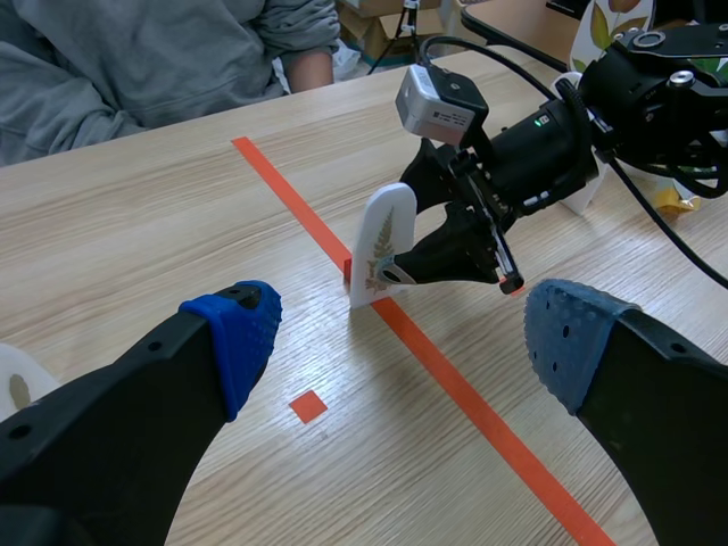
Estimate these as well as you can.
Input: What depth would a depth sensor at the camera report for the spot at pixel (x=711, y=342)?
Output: 39.3 centimetres from the camera.
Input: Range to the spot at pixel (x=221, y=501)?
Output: The spot at pixel (x=221, y=501) sits about 27.6 centimetres away.
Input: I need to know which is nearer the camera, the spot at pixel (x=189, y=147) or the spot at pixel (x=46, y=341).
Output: That's the spot at pixel (x=46, y=341).
